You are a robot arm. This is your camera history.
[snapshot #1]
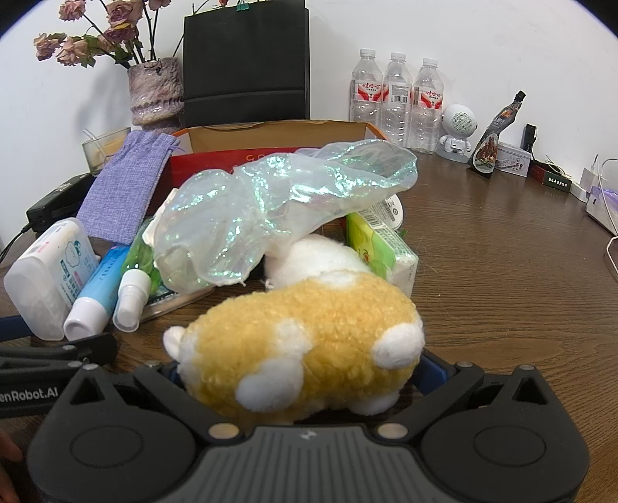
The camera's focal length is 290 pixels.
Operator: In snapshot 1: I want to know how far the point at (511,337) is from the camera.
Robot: 16.1 centimetres
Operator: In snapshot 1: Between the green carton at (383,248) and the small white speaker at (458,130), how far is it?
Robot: 54.3 centimetres
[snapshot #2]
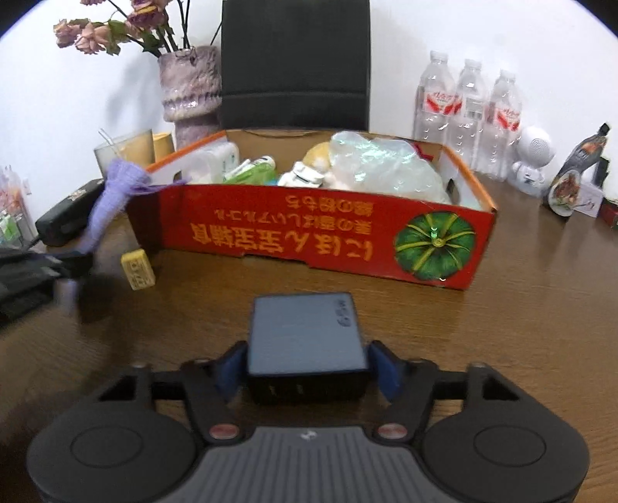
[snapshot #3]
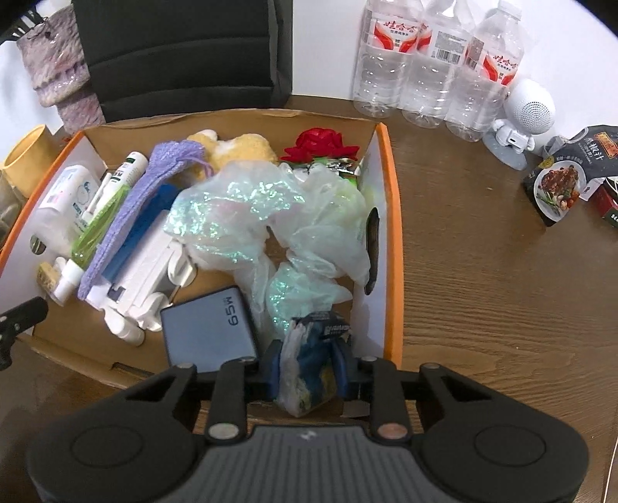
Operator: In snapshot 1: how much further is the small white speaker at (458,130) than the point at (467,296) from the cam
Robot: 31.2 centimetres
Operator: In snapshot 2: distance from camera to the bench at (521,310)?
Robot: 19.0 centimetres
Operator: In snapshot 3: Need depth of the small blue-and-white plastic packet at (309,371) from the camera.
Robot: 12.5 centimetres
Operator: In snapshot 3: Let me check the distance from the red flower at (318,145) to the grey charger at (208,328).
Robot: 16.0 centimetres
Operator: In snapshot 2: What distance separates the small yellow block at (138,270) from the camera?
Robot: 20.6 centimetres
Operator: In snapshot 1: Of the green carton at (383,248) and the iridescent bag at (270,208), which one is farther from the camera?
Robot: the green carton
